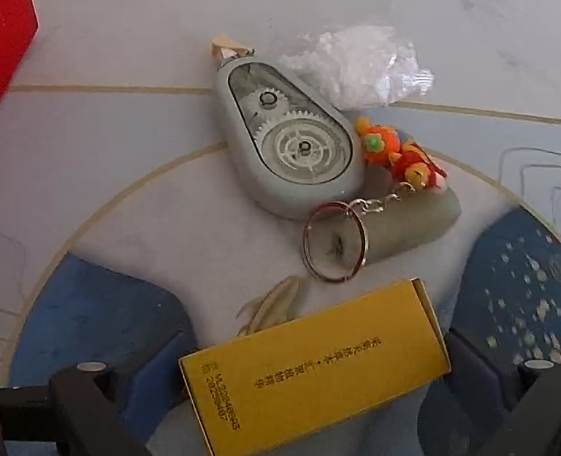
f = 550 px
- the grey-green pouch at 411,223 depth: 19.5 cm
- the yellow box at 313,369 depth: 13.5 cm
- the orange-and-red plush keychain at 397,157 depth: 19.7 cm
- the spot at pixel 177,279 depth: 19.7 cm
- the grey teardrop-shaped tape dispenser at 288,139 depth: 21.4 cm
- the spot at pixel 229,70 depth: 22.9 cm
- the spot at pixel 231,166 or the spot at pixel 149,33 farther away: The spot at pixel 149,33
